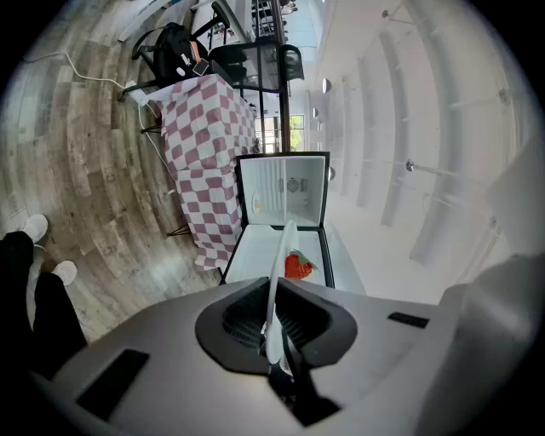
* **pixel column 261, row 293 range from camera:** 9.1cm.
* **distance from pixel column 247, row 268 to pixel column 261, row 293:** 47.4cm.
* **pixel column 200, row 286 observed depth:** 139.1cm.
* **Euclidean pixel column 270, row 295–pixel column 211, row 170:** 60.7cm.
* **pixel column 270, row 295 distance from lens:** 9.6cm.
